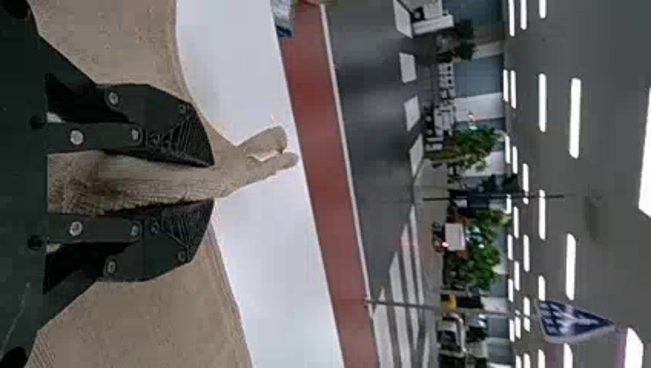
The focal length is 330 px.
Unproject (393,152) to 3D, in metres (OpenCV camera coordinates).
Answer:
(1.098, -0.485, 5.375)

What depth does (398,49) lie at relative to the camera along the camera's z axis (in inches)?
242.36

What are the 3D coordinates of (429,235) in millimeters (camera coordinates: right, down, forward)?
(2408, 1233, 7741)

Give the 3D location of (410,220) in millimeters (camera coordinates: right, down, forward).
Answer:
(1564, 691, 6128)

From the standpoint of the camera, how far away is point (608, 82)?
404.8 cm

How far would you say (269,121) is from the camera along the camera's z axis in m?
0.45

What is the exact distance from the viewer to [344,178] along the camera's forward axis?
3.36 m

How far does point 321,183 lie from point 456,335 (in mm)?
6781

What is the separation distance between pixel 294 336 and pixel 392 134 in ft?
16.49

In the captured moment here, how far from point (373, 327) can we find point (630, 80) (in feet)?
12.84

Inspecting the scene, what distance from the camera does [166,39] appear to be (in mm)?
288

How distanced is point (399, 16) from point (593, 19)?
315.9 centimetres

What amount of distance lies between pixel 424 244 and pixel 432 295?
1.44m

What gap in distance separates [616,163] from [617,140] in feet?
0.94

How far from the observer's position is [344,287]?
3.23 m

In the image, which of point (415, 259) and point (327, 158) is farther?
point (415, 259)

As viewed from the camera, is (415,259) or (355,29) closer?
(355,29)

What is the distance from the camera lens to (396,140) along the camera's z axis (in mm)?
5577

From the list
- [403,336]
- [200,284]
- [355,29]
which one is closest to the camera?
[200,284]

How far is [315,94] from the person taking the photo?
2.76 metres

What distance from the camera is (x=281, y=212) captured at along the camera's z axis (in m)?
0.47

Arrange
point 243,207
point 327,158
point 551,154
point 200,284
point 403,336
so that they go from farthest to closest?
point 551,154, point 403,336, point 327,158, point 243,207, point 200,284

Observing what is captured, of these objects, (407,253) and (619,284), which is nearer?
(619,284)
